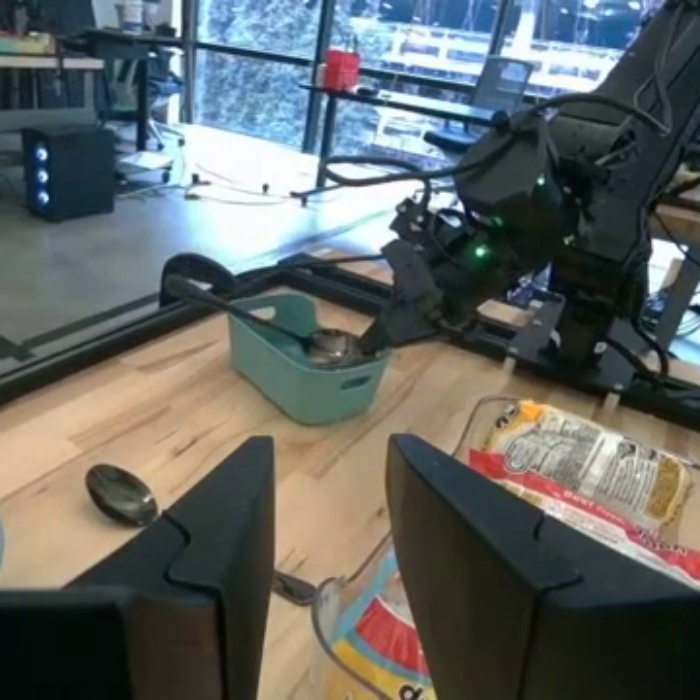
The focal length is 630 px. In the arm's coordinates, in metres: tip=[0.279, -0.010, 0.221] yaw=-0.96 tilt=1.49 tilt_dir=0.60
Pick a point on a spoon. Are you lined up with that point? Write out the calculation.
Spoon: pixel (125, 498)
Going straight down, the gripper lands: below the image
Error right in the image ~ -0.082 m
Error up in the image ~ 0.243 m
Image right, in the arm's axes = (cos(yaw), sin(yaw)) = (cos(-0.96), sin(-0.96)) = (0.574, -0.819)
Image up, in the arm's axes = (-sin(yaw), cos(yaw)) = (0.819, 0.574)
Move = error right * image right + error up * image up = -0.082 * (0.574, -0.819) + 0.243 * (0.819, 0.574) = (0.152, 0.207) m
New position = tip + move = (0.279, -0.010) + (0.152, 0.207) = (0.431, 0.197) m
Length of the move = sqrt(0.152**2 + 0.207**2) = 0.257 m
Lined up (within 0.02 m)? 0.257 >= 0.02, so no
